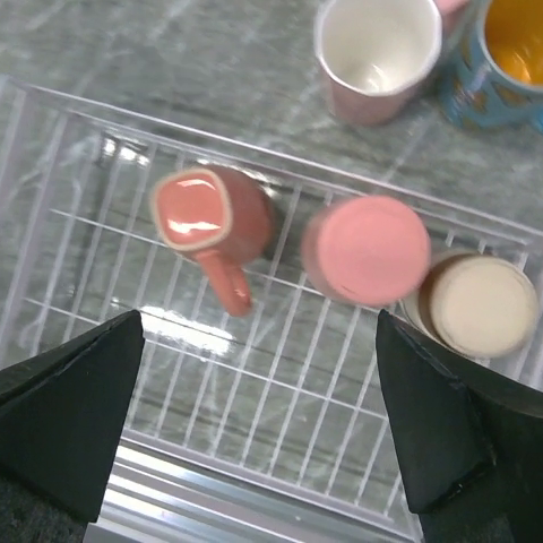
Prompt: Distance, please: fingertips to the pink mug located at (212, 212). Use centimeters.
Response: Approx. 14.1 centimeters

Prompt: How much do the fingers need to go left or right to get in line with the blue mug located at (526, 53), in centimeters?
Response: Right 21.3 centimeters

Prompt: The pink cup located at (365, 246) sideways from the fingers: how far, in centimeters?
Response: Right 5.5 centimeters

